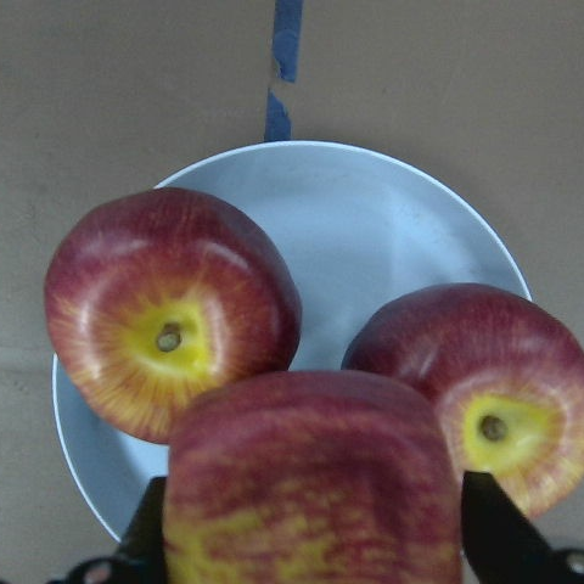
Operator: Need depth of the apple at column 173, row 303 from the camera. In cm, please. Round it. Tell me briefly.
Robot: Roughly 15 cm.
Operator: Operator question: is the plate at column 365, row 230 on the right of the gripper? Return a boolean.
Robot: True
Operator: Vertically, in the gripper's view, how far is the apple at column 173, row 303 from the jaws' center line in cm? Round it. Tell me briefly.
Robot: Go 6 cm up.
Operator: Compute the lateral displacement of the apple at column 173, row 303 from the center of the fingertips. In cm, please. Round it. Tell me briefly.
Robot: My estimate is 4 cm left.
Operator: In the gripper's frame of reference, is the plate up or down from the jaws' axis, and how much in cm? Round it. Tell me briefly.
Robot: The plate is 8 cm up.
Operator: What's the approach-axis offset to the plate from the fingertips in cm? Round it. Tell me briefly.
Robot: Estimated 7 cm.
